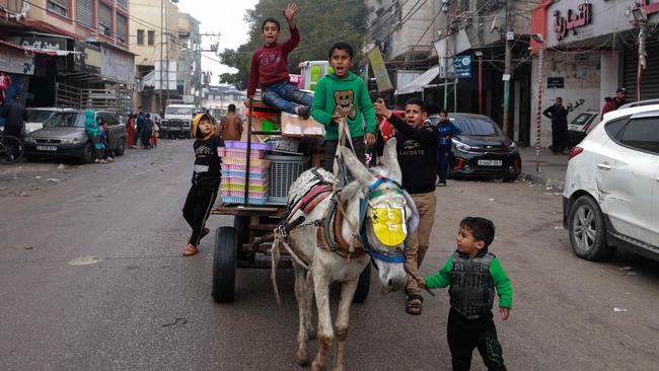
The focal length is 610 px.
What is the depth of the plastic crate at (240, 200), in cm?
524.6
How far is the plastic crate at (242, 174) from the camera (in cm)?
519.9
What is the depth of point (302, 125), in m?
5.402
